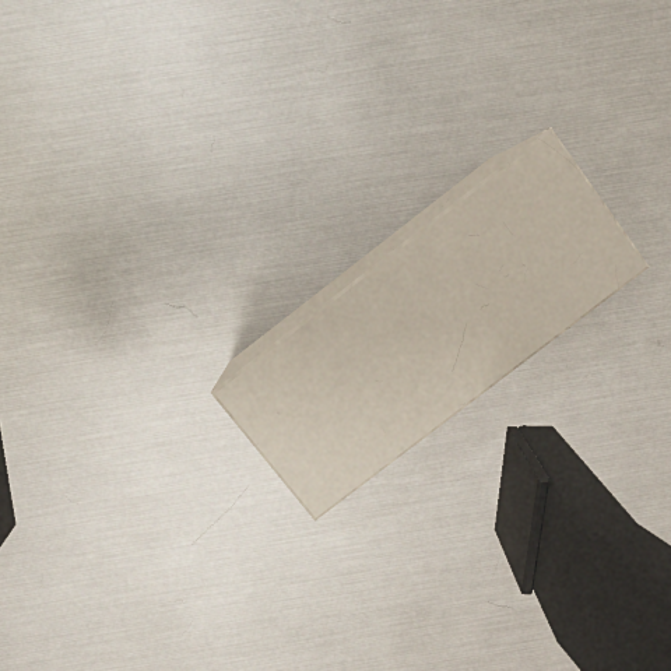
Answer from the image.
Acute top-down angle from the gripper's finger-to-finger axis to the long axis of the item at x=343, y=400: 39 deg
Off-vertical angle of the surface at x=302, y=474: 90 deg
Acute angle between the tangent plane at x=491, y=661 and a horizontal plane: 0 deg
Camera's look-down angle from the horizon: 83 deg
